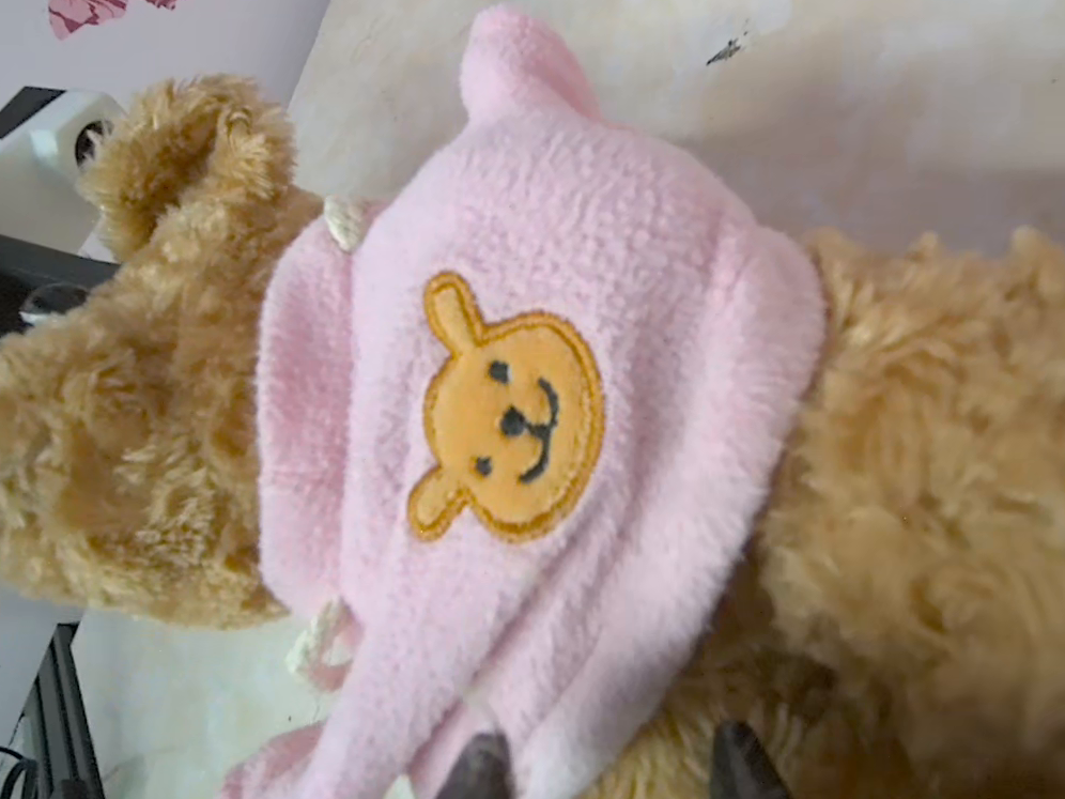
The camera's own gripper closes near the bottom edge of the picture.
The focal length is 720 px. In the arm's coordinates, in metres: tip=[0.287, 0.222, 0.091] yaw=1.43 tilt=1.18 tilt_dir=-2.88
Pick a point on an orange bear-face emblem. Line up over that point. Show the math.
Orange bear-face emblem: pixel (507, 411)
Where the gripper would land: (625, 766)
Error right in the picture: about 0.000 m
Error up in the picture: about 0.040 m
Picture right, in the arm's axes = (cos(yaw), sin(yaw)) = (cos(1.43), sin(1.43)) = (0.140, 0.990)
Picture up, in the arm's axes = (-sin(yaw), cos(yaw)) = (-0.990, 0.140)
Move = error right * picture right + error up * picture up = 0.000 * (0.140, 0.990) + 0.040 * (-0.990, 0.140) = (-0.040, 0.006) m
New position = tip + move = (0.287, 0.222) + (-0.040, 0.006) = (0.247, 0.228) m
Length of the move = sqrt((-0.040)^2 + 0.006^2) = 0.040 m
Lined up to begin with (within 0.02 m)? 0.040 >= 0.02, so no
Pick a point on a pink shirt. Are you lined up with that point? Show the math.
Pink shirt: pixel (496, 633)
Where the gripper would land: (625, 766)
Error right in the picture: about -0.009 m
Error up in the picture: about 0.015 m
Picture right, in the arm's axes = (cos(yaw), sin(yaw)) = (cos(1.43), sin(1.43)) = (0.140, 0.990)
Picture up, in the arm's axes = (-sin(yaw), cos(yaw)) = (-0.990, 0.140)
Move = error right * picture right + error up * picture up = -0.009 * (0.140, 0.990) + 0.015 * (-0.990, 0.140) = (-0.016, -0.007) m
New position = tip + move = (0.287, 0.222) + (-0.016, -0.007) = (0.271, 0.215) m
Length of the move = sqrt((-0.016)^2 + (-0.007)^2) = 0.017 m
Lined up (within 0.02 m)? 0.017 < 0.02, so yes
